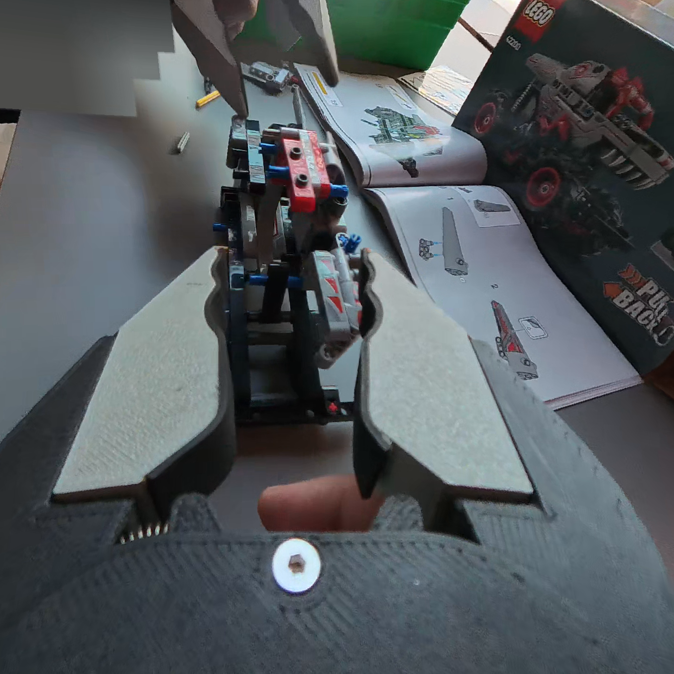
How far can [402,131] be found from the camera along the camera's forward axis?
354mm

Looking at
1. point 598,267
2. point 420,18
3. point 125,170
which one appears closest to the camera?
point 125,170

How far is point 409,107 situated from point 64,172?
1.100 feet

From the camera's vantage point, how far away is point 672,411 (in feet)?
0.922

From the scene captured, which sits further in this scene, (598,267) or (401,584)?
(598,267)

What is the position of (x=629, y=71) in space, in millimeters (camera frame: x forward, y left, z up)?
(250, -179, 165)

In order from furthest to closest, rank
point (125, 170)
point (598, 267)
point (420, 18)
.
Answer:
point (420, 18), point (598, 267), point (125, 170)

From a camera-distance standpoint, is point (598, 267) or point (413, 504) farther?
point (598, 267)

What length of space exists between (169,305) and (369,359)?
5.2 cm

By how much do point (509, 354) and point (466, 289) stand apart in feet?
0.166

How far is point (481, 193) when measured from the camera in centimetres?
33.2

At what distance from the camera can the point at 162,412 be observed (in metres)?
0.073

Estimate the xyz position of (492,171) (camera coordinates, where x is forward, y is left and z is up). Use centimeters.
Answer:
(35.2, -13.4, 14.6)

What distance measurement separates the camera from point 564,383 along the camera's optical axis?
0.870 ft

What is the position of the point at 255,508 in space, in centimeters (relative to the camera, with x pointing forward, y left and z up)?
(17.4, 3.5, -7.0)

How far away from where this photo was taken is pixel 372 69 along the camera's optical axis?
444mm

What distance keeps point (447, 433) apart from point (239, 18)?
0.989 ft

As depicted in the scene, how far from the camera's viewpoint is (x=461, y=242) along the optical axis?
30.1cm

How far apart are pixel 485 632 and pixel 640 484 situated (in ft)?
0.801

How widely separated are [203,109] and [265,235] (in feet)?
0.711

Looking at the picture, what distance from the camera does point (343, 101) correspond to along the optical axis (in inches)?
14.56

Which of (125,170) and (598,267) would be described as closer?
(125,170)

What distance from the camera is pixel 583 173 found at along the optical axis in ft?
0.943
